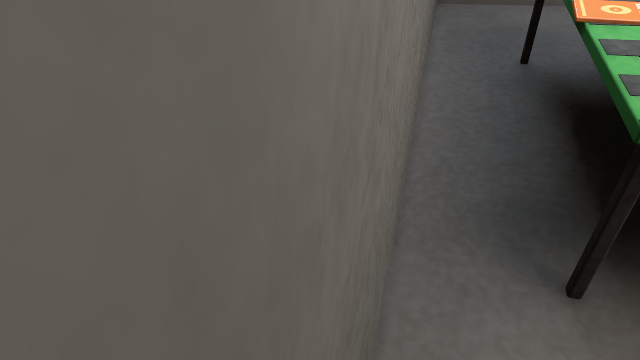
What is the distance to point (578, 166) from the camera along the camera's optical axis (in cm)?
210.6

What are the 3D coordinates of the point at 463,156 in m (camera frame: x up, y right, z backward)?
(0.123, 0.754, -2.226)

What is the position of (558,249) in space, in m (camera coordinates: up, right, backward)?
(-0.282, 0.967, -1.718)

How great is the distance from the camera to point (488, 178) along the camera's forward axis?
6.823ft

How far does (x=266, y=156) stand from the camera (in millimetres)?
268

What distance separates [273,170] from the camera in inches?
11.15

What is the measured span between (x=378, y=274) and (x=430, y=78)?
6.674 ft

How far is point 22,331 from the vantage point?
0.113 metres

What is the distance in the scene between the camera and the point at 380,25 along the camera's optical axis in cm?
67.5

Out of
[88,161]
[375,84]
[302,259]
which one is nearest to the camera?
[88,161]

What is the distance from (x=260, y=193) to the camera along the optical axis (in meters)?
0.266

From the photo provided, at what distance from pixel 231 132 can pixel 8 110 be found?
0.119 metres

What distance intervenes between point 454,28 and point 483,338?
9.398 feet

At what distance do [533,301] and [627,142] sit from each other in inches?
49.62

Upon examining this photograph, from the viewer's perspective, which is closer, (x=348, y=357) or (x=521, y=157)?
(x=348, y=357)

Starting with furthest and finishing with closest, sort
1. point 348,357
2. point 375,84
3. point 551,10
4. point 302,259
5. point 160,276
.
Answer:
point 551,10 → point 348,357 → point 375,84 → point 302,259 → point 160,276

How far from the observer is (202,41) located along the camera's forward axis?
0.181 m

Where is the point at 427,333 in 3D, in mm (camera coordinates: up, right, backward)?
(-534, 374, -1473)

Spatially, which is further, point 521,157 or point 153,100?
point 521,157

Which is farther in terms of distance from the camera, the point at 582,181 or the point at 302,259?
the point at 582,181

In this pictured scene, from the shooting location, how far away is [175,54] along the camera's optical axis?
0.163 metres

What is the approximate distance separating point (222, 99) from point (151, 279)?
8.8cm

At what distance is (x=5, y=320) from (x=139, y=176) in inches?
2.33
